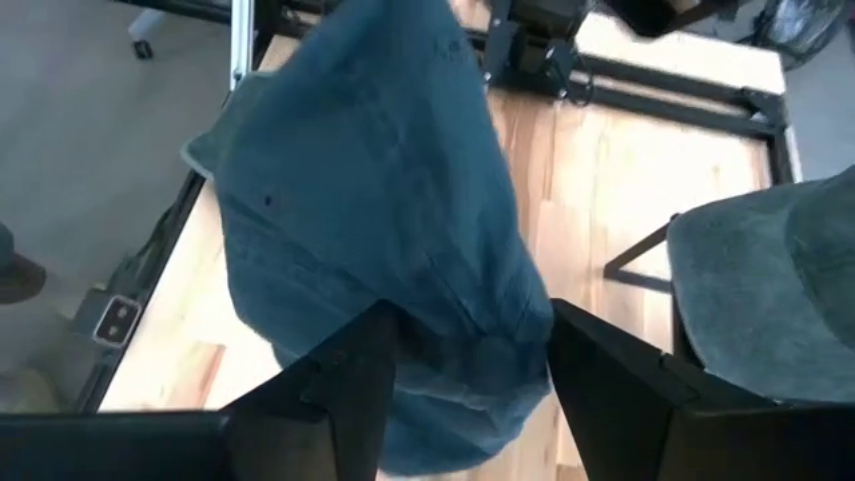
How far should the end effector advance along its axis to be level with the grey hat at x=762, y=246? No need to be exact.

20cm

Would you say the grey hat at x=762, y=246 is left or right of the gripper?

Right

